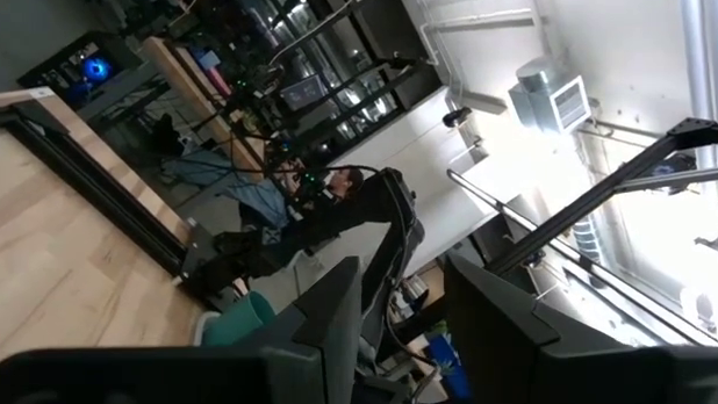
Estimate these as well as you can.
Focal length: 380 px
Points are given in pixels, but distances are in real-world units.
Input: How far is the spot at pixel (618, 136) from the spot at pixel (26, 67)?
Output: 4.10 meters
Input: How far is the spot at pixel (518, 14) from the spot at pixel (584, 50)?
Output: 0.74 meters
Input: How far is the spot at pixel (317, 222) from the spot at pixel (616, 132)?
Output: 3.16 meters
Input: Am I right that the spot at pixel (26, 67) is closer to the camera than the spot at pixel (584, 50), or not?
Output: yes
